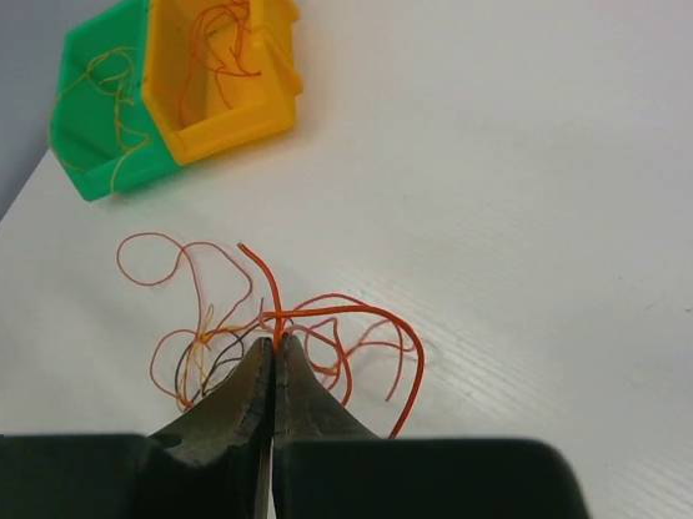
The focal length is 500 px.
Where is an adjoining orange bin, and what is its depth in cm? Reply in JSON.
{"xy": [222, 82], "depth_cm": 48.7}
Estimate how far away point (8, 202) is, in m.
0.641
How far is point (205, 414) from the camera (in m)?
0.086
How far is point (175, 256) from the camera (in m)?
0.453
